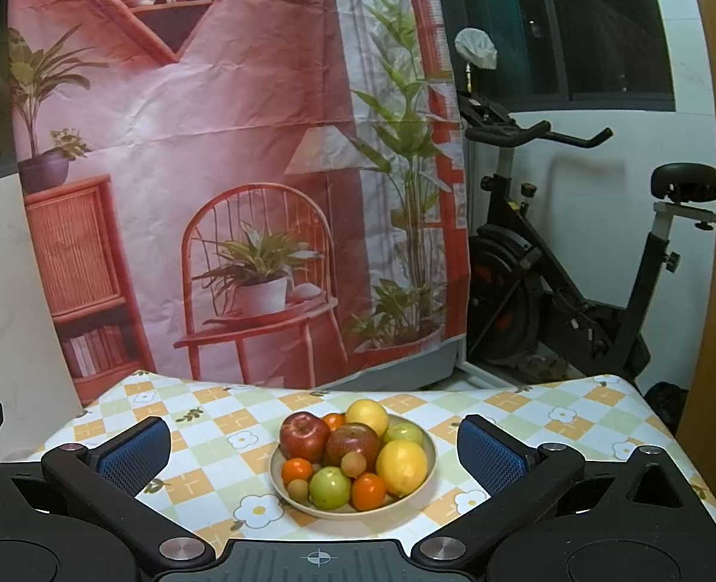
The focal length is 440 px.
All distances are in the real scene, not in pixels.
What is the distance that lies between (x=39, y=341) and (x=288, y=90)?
3.316ft

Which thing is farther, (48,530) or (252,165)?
(252,165)

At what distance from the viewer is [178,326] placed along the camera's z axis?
101.4 cm

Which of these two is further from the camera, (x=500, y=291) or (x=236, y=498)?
(x=500, y=291)

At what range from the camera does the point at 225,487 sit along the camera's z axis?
0.479 metres

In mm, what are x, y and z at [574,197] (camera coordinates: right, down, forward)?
(786, -342, 1442)

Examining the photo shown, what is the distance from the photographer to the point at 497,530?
6.1 centimetres

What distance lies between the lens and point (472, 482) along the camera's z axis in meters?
0.460

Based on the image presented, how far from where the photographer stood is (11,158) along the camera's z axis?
95.4cm

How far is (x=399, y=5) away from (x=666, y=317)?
1288 millimetres

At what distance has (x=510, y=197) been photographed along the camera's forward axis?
1.415 meters

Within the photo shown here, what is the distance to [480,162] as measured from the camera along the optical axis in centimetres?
145.7

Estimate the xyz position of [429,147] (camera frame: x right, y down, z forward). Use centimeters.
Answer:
(22.3, -43.9, 130.1)

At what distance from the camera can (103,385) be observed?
0.928m

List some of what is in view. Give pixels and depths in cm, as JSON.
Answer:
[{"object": "checked tablecloth", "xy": [215, 416], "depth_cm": 63.7}, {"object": "exercise bike", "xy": [571, 286], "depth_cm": 123.0}, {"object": "pink printed backdrop", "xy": [227, 137], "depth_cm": 98.4}, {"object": "cream bowl", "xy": [420, 485], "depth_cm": 43.0}]

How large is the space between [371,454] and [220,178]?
0.777 metres

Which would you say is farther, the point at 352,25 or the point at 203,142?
the point at 352,25

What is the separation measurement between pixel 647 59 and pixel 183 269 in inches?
62.65
